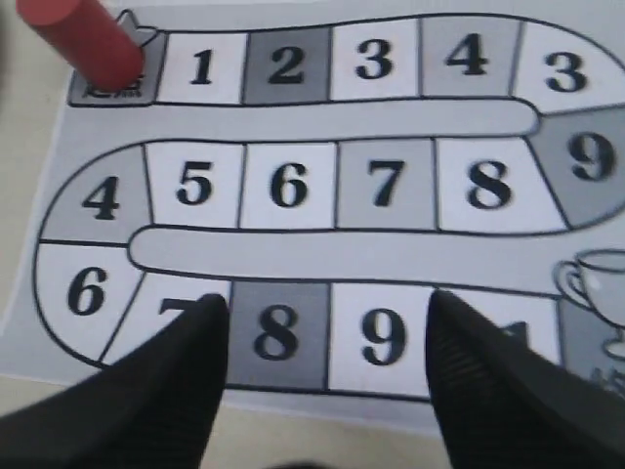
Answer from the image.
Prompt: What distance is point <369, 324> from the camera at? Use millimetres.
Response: 206mm

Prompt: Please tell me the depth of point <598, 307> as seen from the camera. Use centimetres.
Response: 19.5cm

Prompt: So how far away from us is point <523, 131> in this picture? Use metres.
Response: 0.223m

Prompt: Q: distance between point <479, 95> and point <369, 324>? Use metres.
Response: 0.121m

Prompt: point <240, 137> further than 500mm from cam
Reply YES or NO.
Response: NO

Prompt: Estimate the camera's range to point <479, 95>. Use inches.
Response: 9.1in

